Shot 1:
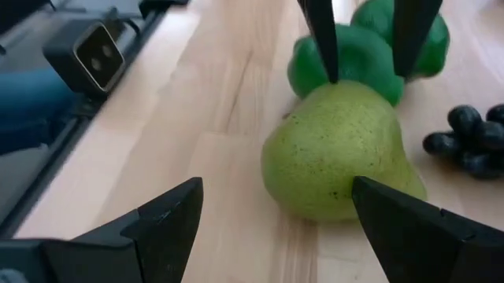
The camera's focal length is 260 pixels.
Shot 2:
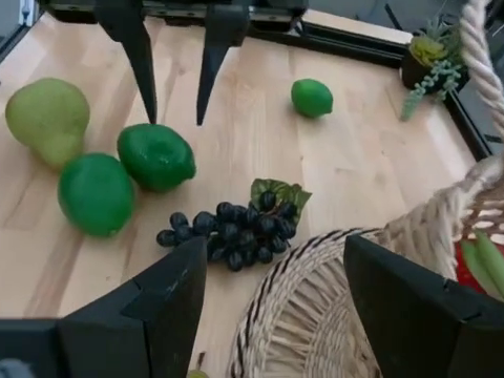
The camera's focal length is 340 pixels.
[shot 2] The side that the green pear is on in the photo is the left.
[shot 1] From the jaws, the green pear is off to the right as seen in the photo.
